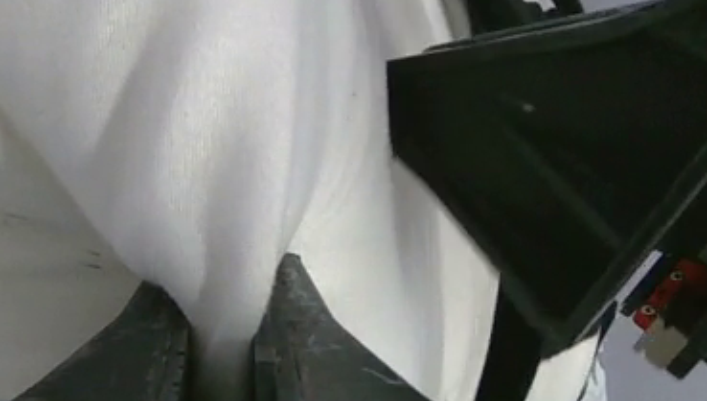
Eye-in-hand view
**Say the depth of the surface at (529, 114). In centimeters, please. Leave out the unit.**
17.4

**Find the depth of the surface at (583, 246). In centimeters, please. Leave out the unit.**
17.2

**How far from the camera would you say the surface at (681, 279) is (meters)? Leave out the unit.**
0.169

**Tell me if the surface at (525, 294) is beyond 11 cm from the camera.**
yes

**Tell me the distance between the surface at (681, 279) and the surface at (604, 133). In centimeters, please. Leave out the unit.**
3.2

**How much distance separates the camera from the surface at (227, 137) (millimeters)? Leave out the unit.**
122

